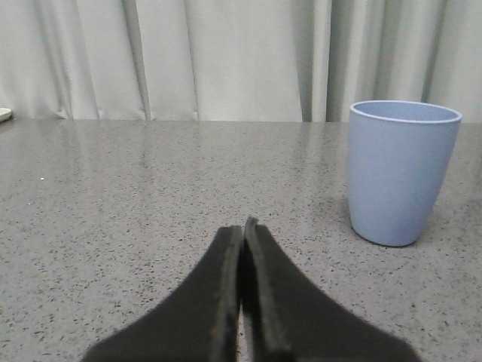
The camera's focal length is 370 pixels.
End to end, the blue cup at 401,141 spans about 4.8 in.
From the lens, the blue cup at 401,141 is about 10.1 in away.
